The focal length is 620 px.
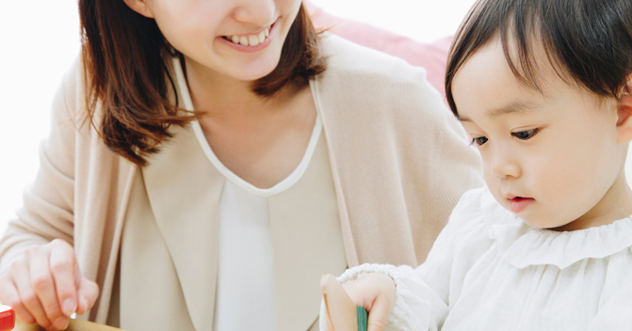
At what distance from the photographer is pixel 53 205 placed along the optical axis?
3.88ft

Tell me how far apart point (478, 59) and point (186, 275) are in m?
0.70

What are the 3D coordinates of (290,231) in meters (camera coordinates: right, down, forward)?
(-0.04, 0.12, 1.09)

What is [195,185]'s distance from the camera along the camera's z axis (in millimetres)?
1116

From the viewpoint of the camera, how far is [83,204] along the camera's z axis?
3.73 ft

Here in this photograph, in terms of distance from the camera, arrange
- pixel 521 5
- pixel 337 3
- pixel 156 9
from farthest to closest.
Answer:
1. pixel 337 3
2. pixel 156 9
3. pixel 521 5

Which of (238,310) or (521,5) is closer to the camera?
(521,5)

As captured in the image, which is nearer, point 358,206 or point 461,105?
point 461,105

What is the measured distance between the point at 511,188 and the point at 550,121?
76 millimetres

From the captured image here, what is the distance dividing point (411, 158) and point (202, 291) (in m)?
0.44

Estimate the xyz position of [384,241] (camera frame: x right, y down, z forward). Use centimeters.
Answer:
(12, 14, 111)

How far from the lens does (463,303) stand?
656 mm

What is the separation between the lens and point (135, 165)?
3.54 feet

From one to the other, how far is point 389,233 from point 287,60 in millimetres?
369

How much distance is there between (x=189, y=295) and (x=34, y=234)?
32 centimetres

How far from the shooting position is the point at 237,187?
112 centimetres

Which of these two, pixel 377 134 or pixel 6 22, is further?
pixel 6 22

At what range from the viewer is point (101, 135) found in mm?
1087

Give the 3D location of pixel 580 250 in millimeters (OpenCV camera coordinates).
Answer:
(246, 79, 577)

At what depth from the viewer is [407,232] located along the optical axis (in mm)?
1109

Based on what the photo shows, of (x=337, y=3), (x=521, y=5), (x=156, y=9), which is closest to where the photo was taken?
(x=521, y=5)

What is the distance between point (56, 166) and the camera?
1.20 meters

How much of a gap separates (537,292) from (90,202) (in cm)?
80
